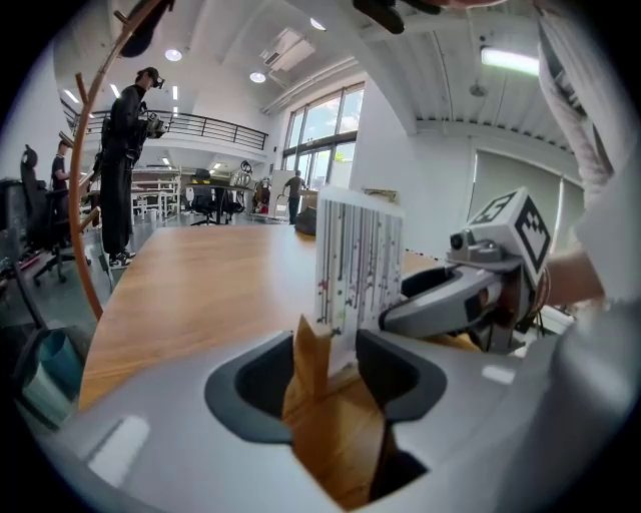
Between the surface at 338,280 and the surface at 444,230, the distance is 2.8 m.
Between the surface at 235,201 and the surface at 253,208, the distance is 2.5 m.
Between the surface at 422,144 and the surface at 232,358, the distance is 3.3 m.
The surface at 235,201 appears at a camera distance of 2.1 m.
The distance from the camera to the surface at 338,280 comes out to 0.1 m.
